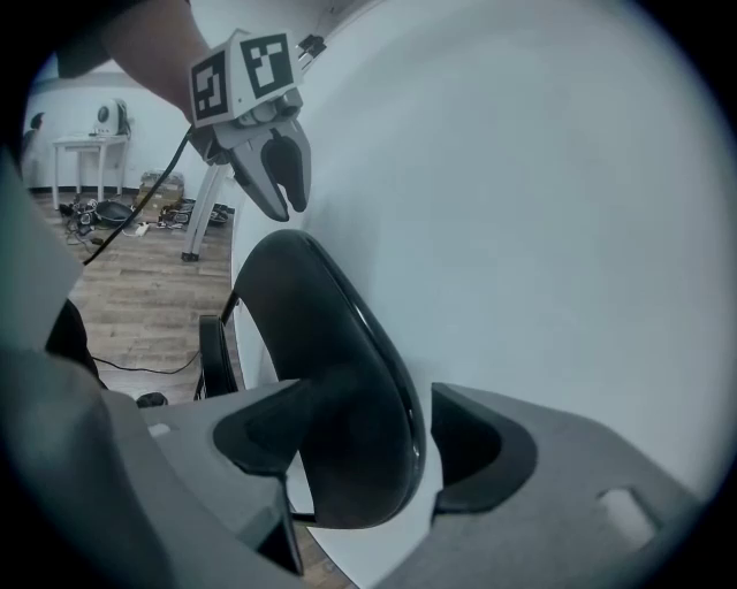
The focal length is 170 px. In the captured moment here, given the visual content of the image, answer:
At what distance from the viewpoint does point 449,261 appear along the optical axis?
0.391 ft

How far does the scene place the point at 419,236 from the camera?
135 millimetres

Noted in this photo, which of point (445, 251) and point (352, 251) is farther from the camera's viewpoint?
point (352, 251)

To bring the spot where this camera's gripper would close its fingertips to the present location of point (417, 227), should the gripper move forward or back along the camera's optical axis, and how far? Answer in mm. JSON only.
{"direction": "forward", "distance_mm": 31}

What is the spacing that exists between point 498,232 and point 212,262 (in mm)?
1753

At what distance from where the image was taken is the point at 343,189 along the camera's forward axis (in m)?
0.21

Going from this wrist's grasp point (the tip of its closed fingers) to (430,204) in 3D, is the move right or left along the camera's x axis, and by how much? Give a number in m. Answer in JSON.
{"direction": "right", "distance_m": 0.056}

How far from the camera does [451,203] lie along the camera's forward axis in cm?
11.9

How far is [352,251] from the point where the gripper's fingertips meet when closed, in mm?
132

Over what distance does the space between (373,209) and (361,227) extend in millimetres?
23

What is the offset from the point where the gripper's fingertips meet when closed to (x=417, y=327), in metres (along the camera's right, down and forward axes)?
(0.043, -0.028, 0.028)

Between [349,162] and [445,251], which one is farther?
[349,162]

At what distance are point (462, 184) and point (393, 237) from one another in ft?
0.24

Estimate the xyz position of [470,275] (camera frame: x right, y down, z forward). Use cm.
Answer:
(6.8, -1.4, 11.0)

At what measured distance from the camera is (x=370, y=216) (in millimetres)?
173

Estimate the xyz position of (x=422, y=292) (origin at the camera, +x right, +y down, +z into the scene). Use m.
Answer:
(0.039, -0.002, 0.133)

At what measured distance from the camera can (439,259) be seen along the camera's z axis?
0.12m

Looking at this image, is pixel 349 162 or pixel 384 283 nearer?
pixel 384 283

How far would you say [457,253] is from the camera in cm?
11.6

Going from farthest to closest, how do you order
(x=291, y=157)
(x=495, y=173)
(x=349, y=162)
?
(x=349, y=162) > (x=291, y=157) > (x=495, y=173)

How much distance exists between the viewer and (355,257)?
185 millimetres

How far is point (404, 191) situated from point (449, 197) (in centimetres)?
4.5

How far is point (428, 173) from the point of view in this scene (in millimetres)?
132

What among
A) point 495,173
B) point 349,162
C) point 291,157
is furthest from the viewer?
point 349,162

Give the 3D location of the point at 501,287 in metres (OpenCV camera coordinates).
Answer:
(0.084, -0.006, 0.097)

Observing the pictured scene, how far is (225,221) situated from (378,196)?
2.29 m

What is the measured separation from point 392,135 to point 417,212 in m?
0.12
